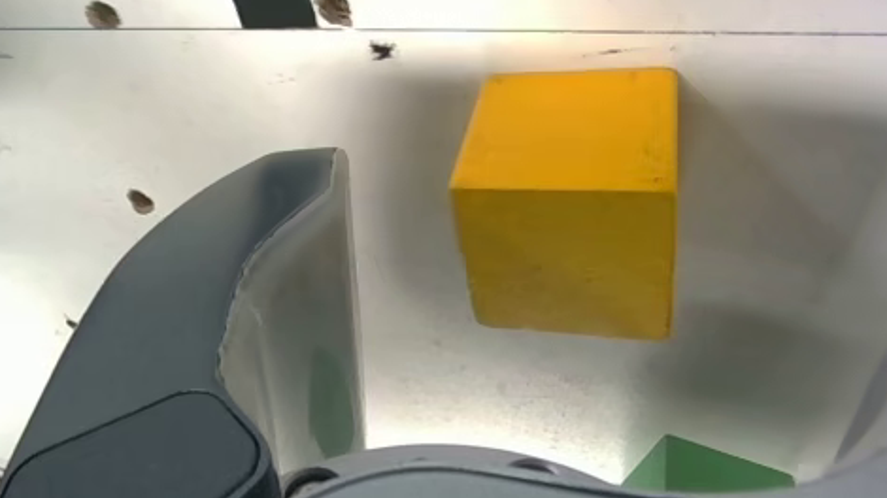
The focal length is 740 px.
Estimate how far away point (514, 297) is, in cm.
15.3
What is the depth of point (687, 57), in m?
0.148
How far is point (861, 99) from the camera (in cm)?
14.2
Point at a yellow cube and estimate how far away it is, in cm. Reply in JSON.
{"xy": [567, 204], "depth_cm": 13.3}
